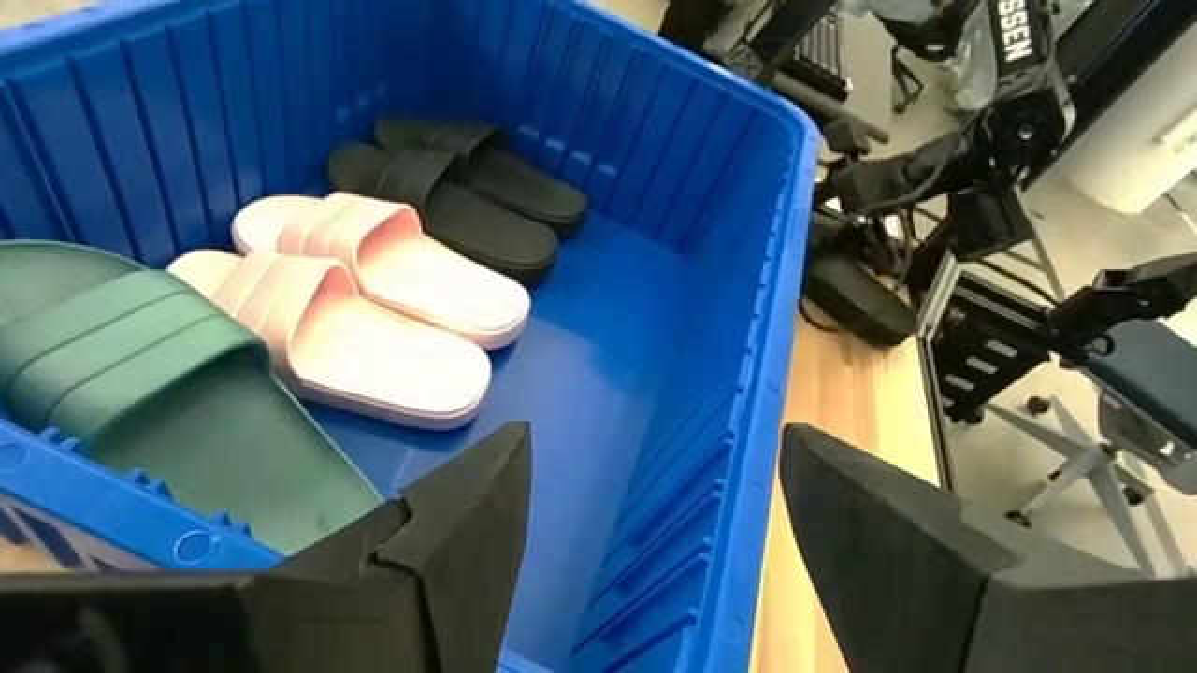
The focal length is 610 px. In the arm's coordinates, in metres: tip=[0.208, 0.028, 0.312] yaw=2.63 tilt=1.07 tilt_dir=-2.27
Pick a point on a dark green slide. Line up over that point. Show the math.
Dark green slide: pixel (135, 371)
Going straight down, the gripper lands: below the image
Offset right in the image ≈ -0.173 m
Offset up in the image ≈ 0.108 m
Image right, in the arm's axes = (cos(yaw), sin(yaw)) = (cos(2.63), sin(2.63)) = (-0.872, 0.490)
Image up, in the arm's axes = (-sin(yaw), cos(yaw)) = (-0.490, -0.872)
Move = offset right × image right + offset up × image up = -0.173 × (-0.872, 0.490) + 0.108 × (-0.490, -0.872) = (0.098, -0.179) m
Goal = tip + move = (0.208, 0.028) + (0.098, -0.179) = (0.306, -0.151) m
Distance to move = √(0.098² + (-0.179)²) = 0.204 m
Lined up already (within 0.02 m)? 0.204 ≥ 0.02, so no
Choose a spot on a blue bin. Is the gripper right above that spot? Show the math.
Blue bin: pixel (180, 103)
Going straight down, the gripper lands: below the image
Offset right in the image ≈ -0.237 m
Offset up in the image ≈ 0.311 m
Image right, in the arm's axes = (cos(yaw), sin(yaw)) = (cos(2.63), sin(2.63)) = (-0.872, 0.490)
Image up, in the arm's axes = (-sin(yaw), cos(yaw)) = (-0.490, -0.872)
Move = offset right × image right + offset up × image up = -0.237 × (-0.872, 0.490) + 0.311 × (-0.490, -0.872) = (0.054, -0.387) m
Goal = tip + move = (0.208, 0.028) + (0.054, -0.387) = (0.262, -0.359) m
Distance to move = √(0.054² + (-0.387)²) = 0.391 m
Lined up (within 0.02 m)? 0.391 ≥ 0.02, so no
